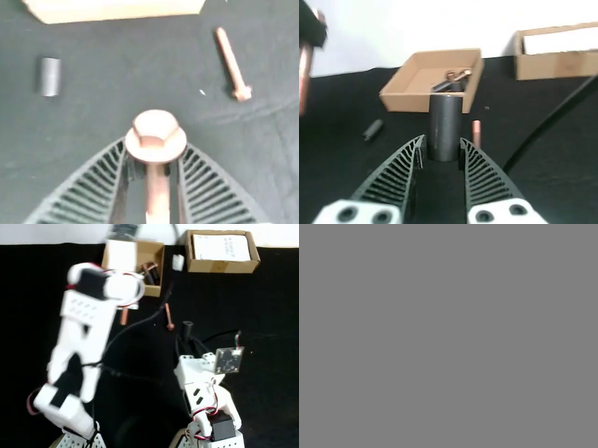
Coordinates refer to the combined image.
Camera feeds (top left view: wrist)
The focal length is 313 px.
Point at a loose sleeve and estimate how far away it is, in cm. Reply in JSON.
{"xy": [50, 76], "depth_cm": 28.1}
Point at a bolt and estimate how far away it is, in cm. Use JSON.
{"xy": [157, 179], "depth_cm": 11.6}
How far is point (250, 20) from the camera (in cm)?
28.7
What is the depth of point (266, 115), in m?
0.291
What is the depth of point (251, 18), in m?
0.287
